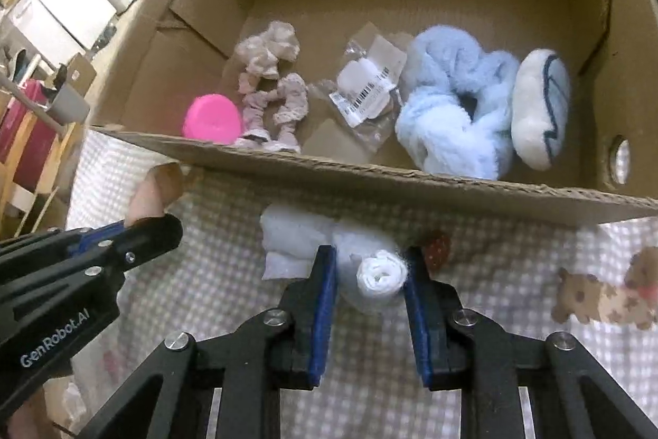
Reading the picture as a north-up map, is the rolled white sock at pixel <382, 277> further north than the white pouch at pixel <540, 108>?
No
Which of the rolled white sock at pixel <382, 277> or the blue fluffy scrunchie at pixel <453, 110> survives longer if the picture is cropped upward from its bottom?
The blue fluffy scrunchie
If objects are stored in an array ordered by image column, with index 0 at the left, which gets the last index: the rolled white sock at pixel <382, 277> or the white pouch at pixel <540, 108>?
The white pouch
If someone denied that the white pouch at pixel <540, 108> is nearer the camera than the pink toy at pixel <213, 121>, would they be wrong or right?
Wrong
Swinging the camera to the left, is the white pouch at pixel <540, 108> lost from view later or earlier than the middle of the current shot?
Earlier
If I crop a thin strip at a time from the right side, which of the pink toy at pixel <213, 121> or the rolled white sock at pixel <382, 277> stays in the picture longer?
The pink toy
